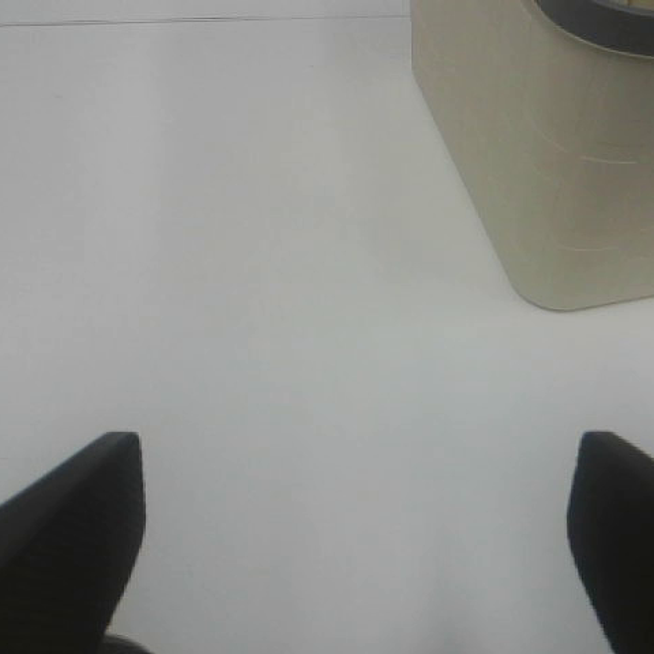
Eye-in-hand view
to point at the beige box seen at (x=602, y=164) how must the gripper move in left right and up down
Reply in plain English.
0.127 m right and 0.016 m up in the end effector's frame.
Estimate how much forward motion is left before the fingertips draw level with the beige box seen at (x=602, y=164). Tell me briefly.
Looks like 0.238 m.
